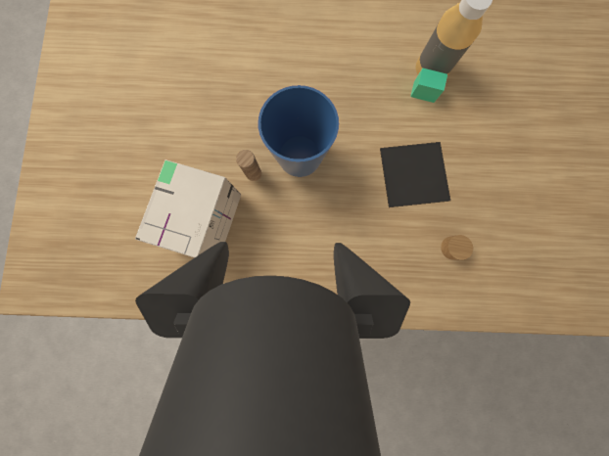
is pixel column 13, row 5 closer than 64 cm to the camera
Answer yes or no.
no
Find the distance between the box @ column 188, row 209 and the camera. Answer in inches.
12 in
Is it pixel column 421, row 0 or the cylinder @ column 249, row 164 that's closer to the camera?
the cylinder @ column 249, row 164
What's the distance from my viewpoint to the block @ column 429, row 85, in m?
0.38 m
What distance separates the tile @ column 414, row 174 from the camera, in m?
0.39 m
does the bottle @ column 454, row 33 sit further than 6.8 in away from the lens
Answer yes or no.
yes
